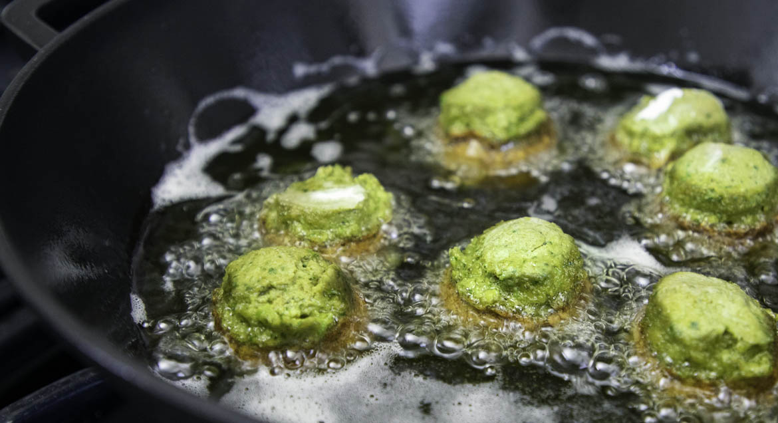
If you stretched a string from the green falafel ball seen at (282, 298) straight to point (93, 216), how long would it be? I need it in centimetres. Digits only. 7.8
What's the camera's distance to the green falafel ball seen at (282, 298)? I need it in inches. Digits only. 11.8
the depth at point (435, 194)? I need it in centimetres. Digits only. 37.6
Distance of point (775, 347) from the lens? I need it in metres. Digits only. 0.294
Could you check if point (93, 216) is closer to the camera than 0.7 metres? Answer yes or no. yes
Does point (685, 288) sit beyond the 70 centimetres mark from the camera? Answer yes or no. no
